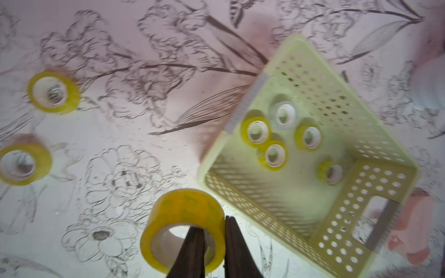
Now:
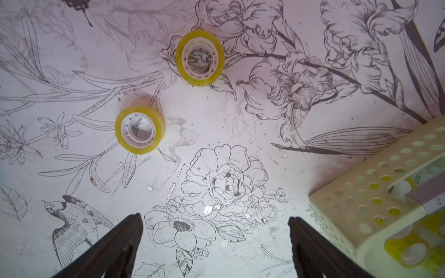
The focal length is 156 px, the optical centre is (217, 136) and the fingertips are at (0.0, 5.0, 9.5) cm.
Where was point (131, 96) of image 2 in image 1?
[9, 141]
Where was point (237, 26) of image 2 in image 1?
[80, 59]
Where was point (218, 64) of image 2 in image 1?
[68, 91]
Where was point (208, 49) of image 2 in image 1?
[59, 83]
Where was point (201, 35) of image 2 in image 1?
[45, 75]
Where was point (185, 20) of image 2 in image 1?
[35, 69]
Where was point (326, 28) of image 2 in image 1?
[150, 39]
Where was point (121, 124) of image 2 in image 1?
[1, 166]
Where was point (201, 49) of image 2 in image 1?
[57, 85]
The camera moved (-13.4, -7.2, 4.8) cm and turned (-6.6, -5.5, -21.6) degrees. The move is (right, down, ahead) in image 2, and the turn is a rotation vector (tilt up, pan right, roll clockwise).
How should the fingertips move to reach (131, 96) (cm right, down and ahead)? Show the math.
Match in image 1: (9, 141)
Lens distortion: small
With the camera's turn undone = (9, 141) rotated by (6.6, 5.5, 21.6) degrees = (55, 56)
Shift in x = 55 - 131 = -76 px
Pixels from centre = 55 - 217 = -162 px
Depth = (focal length × move right - pixels from centre × move ahead) / shift = (156 × (-13.4) - (-162) × 4.8) / (-76) = (-2090.4 - (-777.6)) / (-76) = -1312.8 / (-76) = 17.3 cm
Right of the camera ≈ -9.5 cm
Down from the camera ≈ -4.2 cm
From the fingertips = (right, down, depth) - fingertips = (-9.5, -4.2, 17.3) - (0.0, 5.0, 9.5) = (-9.5, -9.2, 7.8) cm
Between the fingers? no
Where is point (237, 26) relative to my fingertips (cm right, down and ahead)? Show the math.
Match in image 1: (80, 59)
Lens distortion: small
With the camera's turn undone = (80, 59) rotated by (6.6, 5.5, 21.6) degrees = (135, -2)
Shift in x = 135 - 237 = -102 px
Pixels from centre = 135 - 217 = -82 px
Depth = (focal length × move right - pixels from centre × move ahead) / shift = (156 × (-13.4) - (-82) × 4.8) / (-102) = (-2090.4 - (-393.6)) / (-102) = -1696.8 / (-102) = 16.6 cm
Right of the camera ≈ 2.2 cm
Down from the camera ≈ -11.0 cm
From the fingertips = (right, down, depth) - fingertips = (2.2, -11.0, 16.6) - (0.0, 5.0, 9.5) = (2.2, -16.0, 7.1) cm
Between the fingers? no
